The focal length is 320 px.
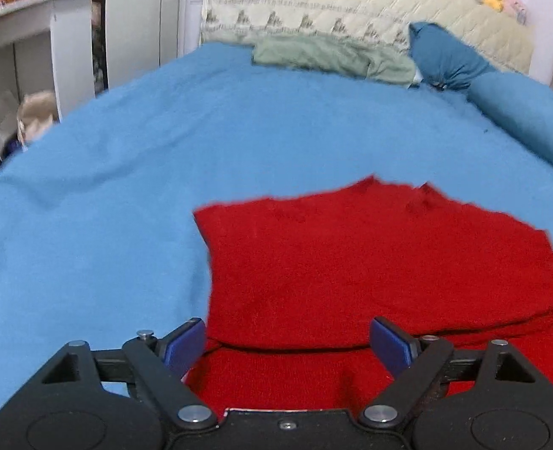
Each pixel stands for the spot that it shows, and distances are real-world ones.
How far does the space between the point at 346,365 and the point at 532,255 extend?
29.0cm

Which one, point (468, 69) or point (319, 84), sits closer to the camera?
point (319, 84)

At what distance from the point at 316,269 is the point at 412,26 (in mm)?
1493

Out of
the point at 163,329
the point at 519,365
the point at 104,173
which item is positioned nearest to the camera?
the point at 519,365

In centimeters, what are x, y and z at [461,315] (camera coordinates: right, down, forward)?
(14.6, 6.9, 20.9)

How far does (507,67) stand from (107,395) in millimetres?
1940

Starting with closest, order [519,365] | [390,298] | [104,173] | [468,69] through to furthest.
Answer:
[519,365] → [390,298] → [104,173] → [468,69]

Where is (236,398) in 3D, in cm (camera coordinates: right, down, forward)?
(-2.3, 9.6, 15.5)

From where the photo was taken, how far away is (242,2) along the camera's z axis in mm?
1234

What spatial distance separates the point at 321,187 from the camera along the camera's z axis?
353 millimetres

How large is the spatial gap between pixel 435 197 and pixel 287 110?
340 millimetres

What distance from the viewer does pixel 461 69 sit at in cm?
111.0

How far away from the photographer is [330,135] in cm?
49.8

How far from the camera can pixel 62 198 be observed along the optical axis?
0.943 feet

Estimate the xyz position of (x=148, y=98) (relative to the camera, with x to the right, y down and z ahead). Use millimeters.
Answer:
(-260, -259, 565)

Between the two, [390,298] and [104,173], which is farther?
[104,173]

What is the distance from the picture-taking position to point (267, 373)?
17.1 cm

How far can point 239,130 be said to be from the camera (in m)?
0.47

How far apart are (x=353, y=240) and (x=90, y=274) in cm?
22.6

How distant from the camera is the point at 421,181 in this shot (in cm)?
40.0

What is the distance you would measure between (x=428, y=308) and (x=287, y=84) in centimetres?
70.6

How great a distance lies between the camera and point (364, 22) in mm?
1219
